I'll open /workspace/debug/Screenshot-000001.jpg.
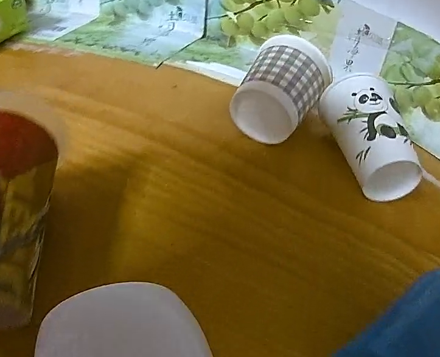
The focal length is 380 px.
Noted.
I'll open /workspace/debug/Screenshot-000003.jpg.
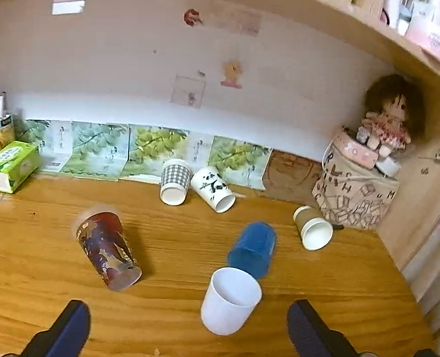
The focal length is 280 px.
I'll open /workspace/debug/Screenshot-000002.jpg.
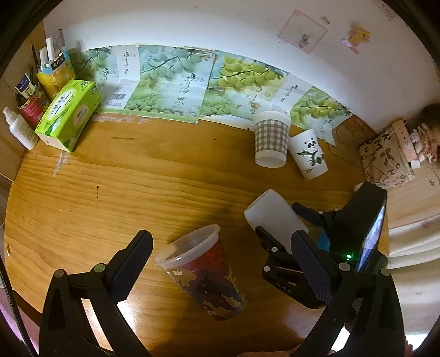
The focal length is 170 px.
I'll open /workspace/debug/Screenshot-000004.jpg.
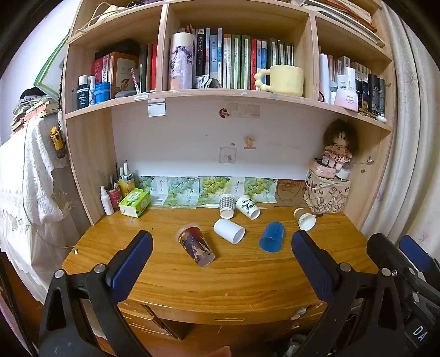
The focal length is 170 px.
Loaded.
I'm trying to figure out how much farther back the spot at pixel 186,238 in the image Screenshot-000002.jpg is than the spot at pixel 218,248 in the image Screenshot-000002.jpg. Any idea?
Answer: Approximately 0.038 meters
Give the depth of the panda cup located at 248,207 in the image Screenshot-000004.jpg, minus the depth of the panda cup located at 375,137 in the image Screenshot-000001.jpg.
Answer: 0.372 meters
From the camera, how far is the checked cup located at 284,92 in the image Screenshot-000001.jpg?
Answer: Approximately 0.272 meters
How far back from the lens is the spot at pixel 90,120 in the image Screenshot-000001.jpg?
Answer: Approximately 0.297 meters
